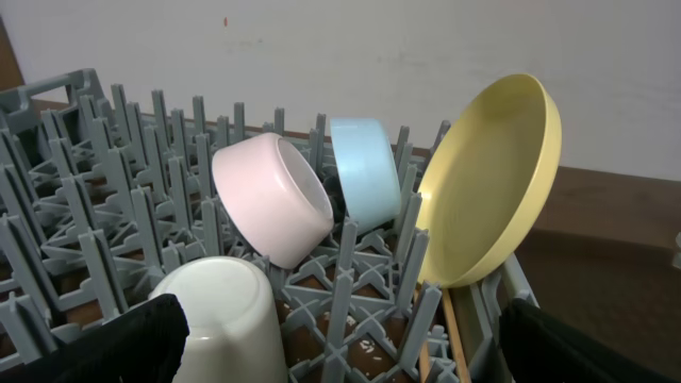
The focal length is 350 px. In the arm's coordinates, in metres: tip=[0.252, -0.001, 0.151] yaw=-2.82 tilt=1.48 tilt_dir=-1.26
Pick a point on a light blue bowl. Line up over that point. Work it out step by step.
Light blue bowl: at (363, 152)
Going straight down, the gripper lands: below the picture
Offset right in the picture ≈ 0.022 m
Offset up in the picture ≈ 0.200 m
Picture right, in the arm's axes = (cos(yaw), sin(yaw)) = (cos(-2.82), sin(-2.82)) = (-0.949, -0.316)
Picture up, in the arm's axes = (-sin(yaw), cos(yaw)) = (0.316, -0.949)
Move = offset right * picture right + offset up * picture up = 0.022 * (-0.949, -0.316) + 0.200 * (0.316, -0.949) = (0.042, -0.197) m
Goal = tip + move = (0.252, -0.001) + (0.042, -0.197) = (0.294, -0.198) m
Length of the move = sqrt(0.042^2 + (-0.197)^2) = 0.201 m
Lined up before the move (within 0.02 m)? 0.201 >= 0.02, so no
